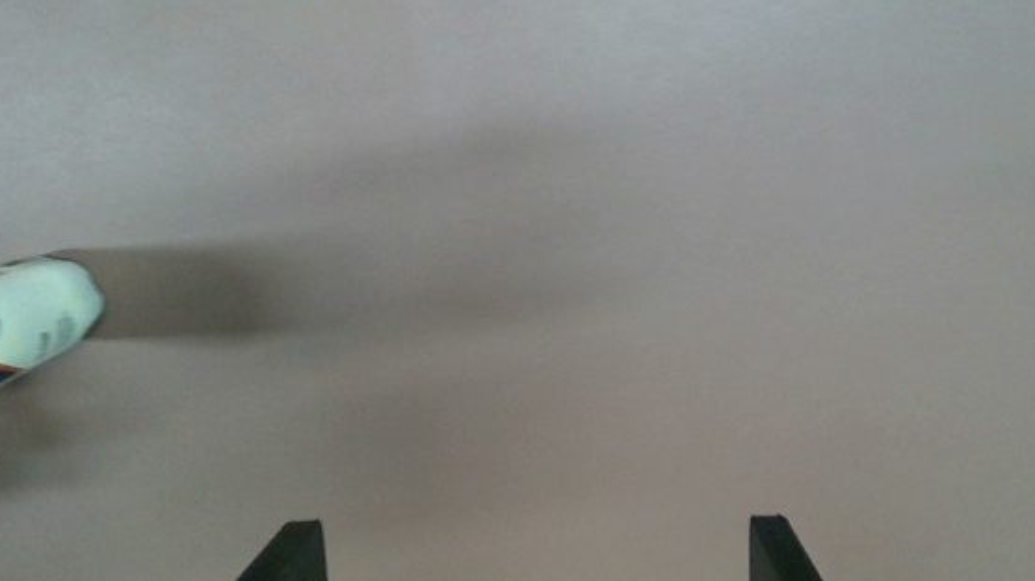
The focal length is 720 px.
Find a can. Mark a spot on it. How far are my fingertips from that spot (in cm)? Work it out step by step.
Where the fingertips would meet: at (538, 530), depth: about 16.4 cm
Can: at (34, 318), depth: about 47.5 cm
Forward = object depth - fingertip depth = 47.5 - 16.4 = 31.1 cm
Right of the fingertips: about -35.7 cm
Down from the fingertips: about -2.6 cm
Straight-line distance = sqrt(forward^2 + right^2 + down^2) = sqrt(31.1^2 + (-35.7)^2 + (-2.6)^2) = 47.4 cm
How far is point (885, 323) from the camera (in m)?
0.57
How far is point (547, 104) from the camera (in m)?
0.52
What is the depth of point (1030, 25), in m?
0.51
